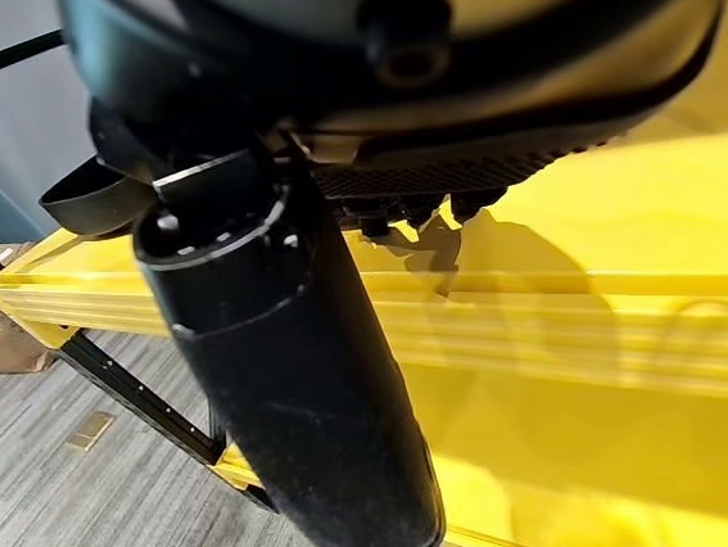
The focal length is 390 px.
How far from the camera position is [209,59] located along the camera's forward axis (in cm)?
5.2

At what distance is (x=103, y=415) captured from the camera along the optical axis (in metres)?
1.202

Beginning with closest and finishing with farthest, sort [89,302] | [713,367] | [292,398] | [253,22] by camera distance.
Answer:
1. [253,22]
2. [292,398]
3. [713,367]
4. [89,302]

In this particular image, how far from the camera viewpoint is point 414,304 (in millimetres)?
170

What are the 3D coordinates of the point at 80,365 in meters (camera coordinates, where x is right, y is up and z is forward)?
(-0.379, -0.123, 0.530)

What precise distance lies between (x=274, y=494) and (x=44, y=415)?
164.4cm

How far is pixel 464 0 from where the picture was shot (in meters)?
0.045

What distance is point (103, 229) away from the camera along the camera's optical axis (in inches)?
15.06

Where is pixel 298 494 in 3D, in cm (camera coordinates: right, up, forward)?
(-1.4, -4.8, 8.2)

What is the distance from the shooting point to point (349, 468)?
3.17 inches

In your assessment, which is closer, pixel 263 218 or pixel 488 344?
pixel 263 218

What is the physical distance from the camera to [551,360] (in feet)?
0.511

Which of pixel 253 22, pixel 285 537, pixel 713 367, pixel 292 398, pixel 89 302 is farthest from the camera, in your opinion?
pixel 285 537

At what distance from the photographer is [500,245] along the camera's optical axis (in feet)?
0.580

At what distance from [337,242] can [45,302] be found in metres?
0.394

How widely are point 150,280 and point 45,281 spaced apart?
1.242 feet

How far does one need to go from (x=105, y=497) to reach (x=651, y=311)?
1235mm

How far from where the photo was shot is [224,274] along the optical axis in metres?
0.061

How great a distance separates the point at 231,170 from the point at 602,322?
136 mm

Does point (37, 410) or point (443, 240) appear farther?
point (37, 410)

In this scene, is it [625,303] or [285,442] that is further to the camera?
[625,303]

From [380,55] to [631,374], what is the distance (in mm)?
153

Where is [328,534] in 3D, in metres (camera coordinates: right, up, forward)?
(-0.008, -0.061, 0.089)
